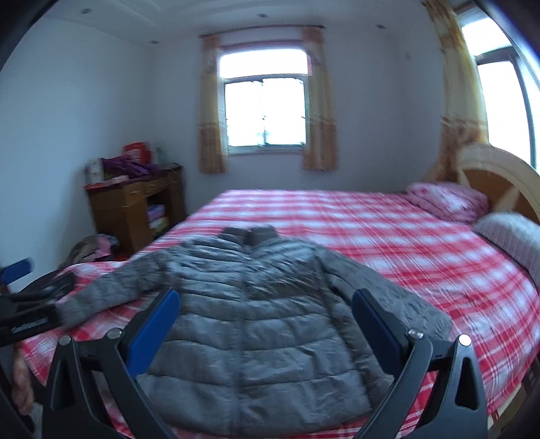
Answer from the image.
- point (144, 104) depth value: 215 cm
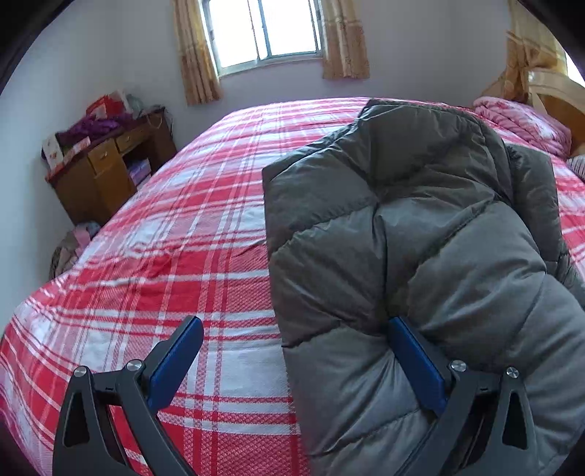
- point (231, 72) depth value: 150 cm
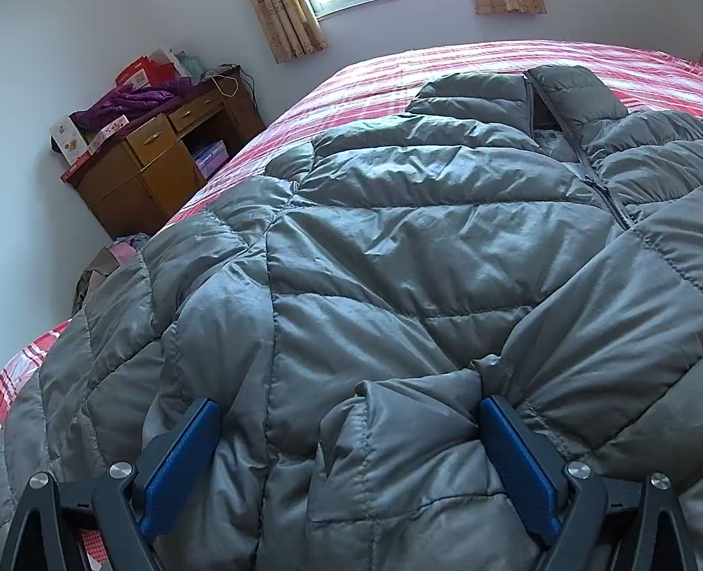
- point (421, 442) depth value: 8 cm
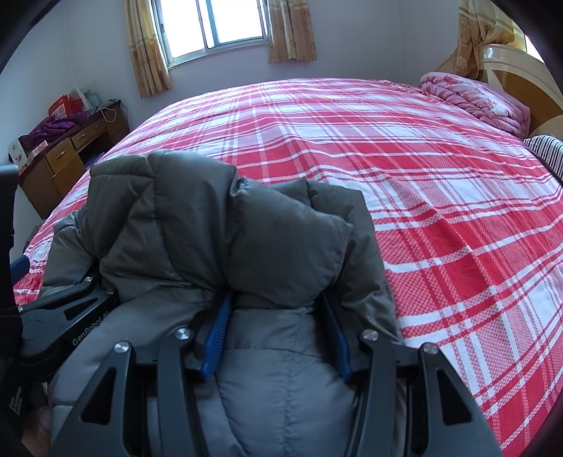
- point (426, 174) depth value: 20 cm
